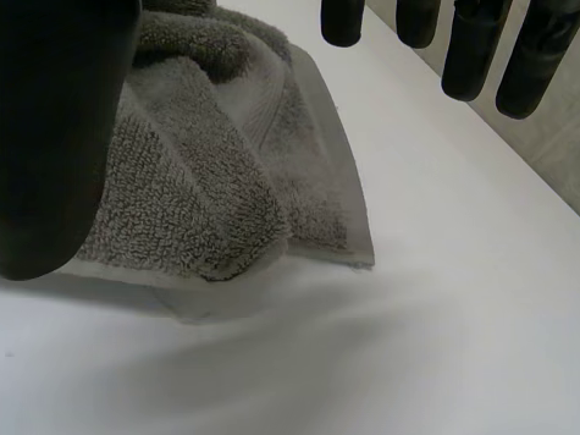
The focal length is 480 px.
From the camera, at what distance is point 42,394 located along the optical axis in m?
0.162

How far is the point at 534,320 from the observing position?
33.7cm

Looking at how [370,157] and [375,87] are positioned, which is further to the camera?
[375,87]

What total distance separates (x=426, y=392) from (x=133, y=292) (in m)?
0.150

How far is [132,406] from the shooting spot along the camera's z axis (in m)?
0.173

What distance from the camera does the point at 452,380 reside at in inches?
9.96

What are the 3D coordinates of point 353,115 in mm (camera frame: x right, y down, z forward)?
(59, -95, 443)

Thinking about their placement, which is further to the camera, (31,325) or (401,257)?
(401,257)

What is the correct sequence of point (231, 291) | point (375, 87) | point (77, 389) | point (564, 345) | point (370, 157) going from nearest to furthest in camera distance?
1. point (77, 389)
2. point (231, 291)
3. point (564, 345)
4. point (370, 157)
5. point (375, 87)

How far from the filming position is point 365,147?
16.08 inches

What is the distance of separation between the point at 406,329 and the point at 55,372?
17.5 centimetres

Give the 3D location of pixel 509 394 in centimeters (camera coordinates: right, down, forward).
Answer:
(12.6, 10.1, 26.6)

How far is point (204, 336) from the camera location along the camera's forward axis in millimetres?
206

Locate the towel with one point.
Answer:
(206, 172)

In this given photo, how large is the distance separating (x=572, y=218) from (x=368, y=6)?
19.74 inches

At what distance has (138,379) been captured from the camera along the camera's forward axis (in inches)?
7.11

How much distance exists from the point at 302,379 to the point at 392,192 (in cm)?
19.9

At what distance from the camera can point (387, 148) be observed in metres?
0.429
